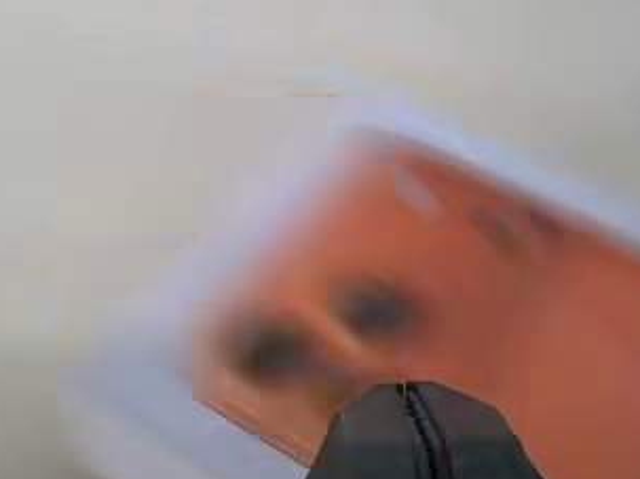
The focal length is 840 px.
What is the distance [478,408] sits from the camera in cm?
8.3

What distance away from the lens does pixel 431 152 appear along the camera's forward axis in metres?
0.155

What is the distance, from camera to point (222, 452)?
0.114 meters

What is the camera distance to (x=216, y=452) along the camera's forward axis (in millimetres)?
113

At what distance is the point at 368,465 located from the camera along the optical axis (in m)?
0.071
